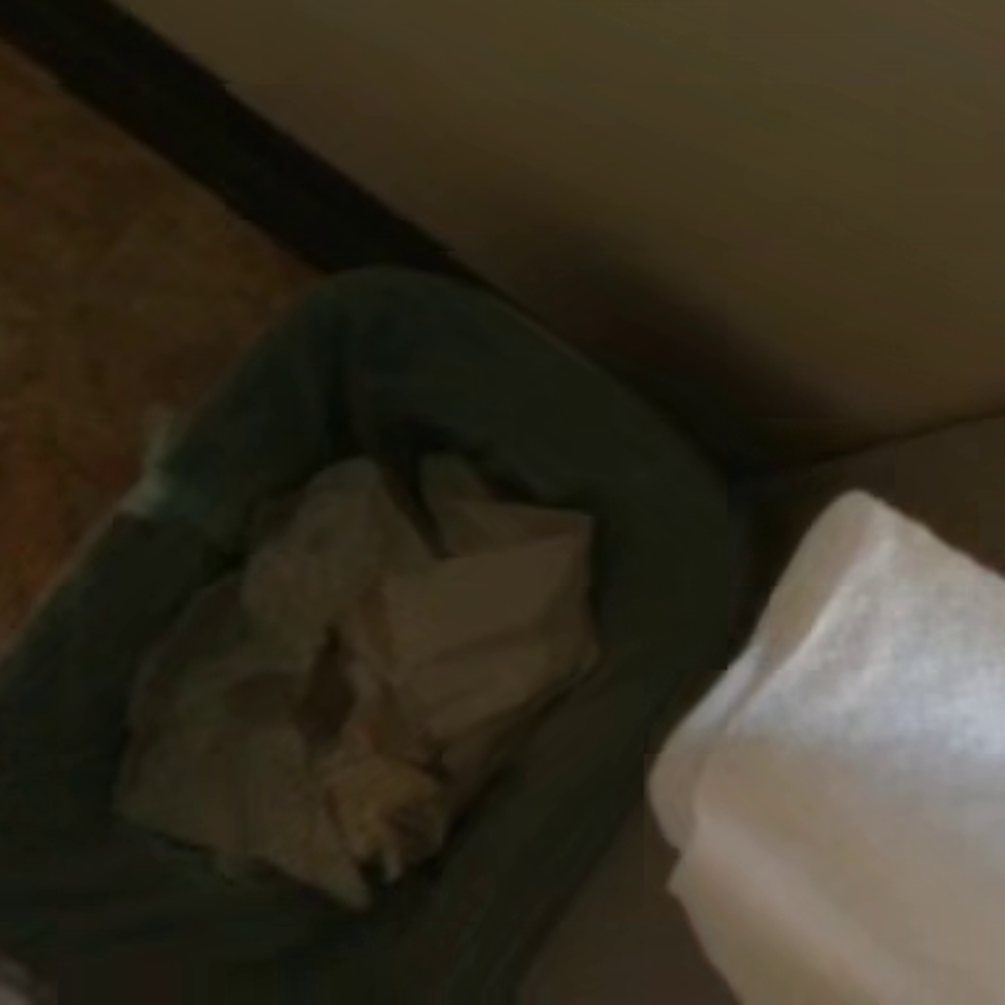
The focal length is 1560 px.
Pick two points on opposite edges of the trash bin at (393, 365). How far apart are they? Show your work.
Actual span ≈ 27.3 cm
Opposite edges: (99, 530), (582, 872)
Apparent span = √((582 - 99)² + (872 - 530)²) = 592 px
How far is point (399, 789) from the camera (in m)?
0.901
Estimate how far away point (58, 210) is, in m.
1.140
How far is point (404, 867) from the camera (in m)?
0.890
